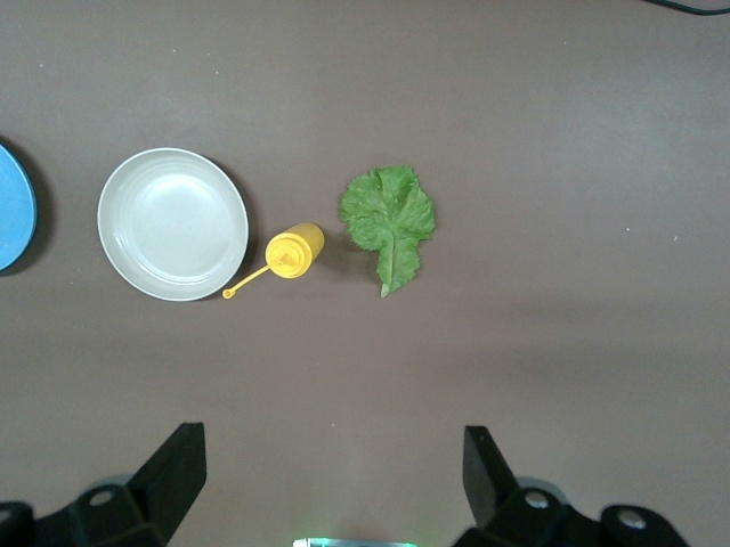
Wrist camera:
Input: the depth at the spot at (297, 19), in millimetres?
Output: 534
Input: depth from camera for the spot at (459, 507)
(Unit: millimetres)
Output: 663
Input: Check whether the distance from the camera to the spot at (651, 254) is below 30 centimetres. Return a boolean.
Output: false
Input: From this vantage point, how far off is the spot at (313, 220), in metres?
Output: 0.584
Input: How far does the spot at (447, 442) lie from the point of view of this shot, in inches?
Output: 25.3
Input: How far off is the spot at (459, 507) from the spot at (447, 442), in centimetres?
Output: 11.2
